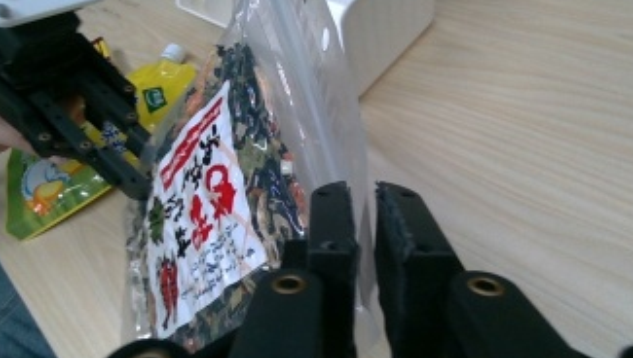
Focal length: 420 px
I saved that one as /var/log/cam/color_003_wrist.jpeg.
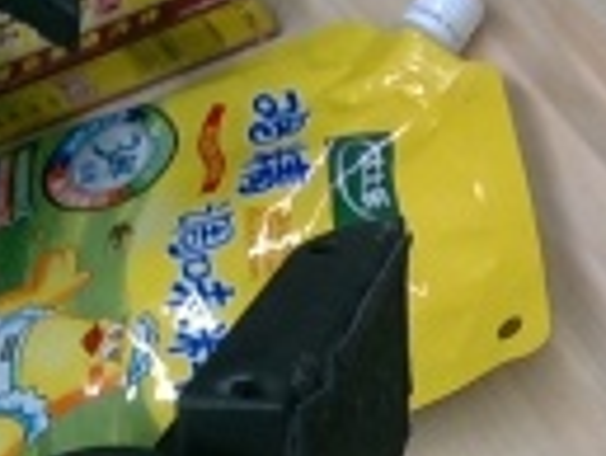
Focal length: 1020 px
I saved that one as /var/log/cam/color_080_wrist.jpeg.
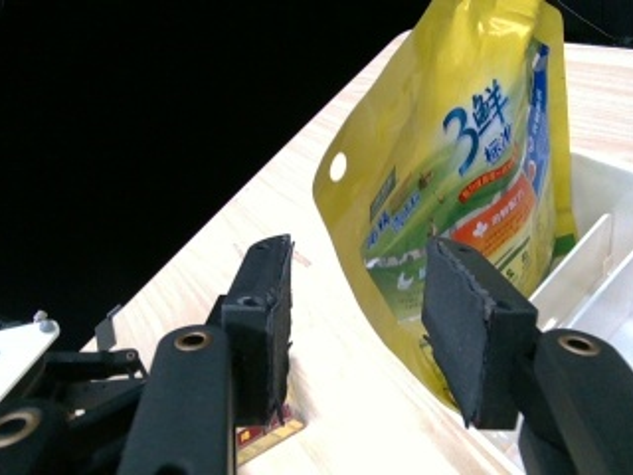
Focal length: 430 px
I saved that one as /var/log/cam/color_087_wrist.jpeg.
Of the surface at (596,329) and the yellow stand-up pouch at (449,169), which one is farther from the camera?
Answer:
surface at (596,329)
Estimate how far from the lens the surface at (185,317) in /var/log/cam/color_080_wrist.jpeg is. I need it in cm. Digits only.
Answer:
28.4
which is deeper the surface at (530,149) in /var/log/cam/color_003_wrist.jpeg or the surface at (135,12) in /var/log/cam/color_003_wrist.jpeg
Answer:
surface at (135,12) in /var/log/cam/color_003_wrist.jpeg
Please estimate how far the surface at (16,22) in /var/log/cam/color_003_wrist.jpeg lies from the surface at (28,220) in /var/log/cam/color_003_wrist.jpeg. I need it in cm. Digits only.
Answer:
19.8
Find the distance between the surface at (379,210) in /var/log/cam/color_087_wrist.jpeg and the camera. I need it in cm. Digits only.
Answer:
13.5
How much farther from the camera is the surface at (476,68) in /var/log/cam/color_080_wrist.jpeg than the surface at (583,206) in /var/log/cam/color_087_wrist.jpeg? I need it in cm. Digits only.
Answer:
6.3
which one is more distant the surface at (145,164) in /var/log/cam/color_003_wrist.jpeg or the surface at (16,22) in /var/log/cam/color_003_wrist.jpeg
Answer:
surface at (145,164) in /var/log/cam/color_003_wrist.jpeg
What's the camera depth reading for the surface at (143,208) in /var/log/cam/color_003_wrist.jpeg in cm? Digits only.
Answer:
28.5
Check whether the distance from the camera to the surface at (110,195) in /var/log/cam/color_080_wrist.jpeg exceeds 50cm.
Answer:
No.
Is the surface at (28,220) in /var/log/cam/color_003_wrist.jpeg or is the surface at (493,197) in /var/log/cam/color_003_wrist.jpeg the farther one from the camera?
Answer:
surface at (28,220) in /var/log/cam/color_003_wrist.jpeg
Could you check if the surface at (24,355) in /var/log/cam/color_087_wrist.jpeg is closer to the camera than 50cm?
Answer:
Yes.
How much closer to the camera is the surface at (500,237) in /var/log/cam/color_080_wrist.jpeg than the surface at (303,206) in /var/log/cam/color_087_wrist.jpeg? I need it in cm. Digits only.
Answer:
17.8
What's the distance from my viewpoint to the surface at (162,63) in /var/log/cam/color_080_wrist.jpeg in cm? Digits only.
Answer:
36.8
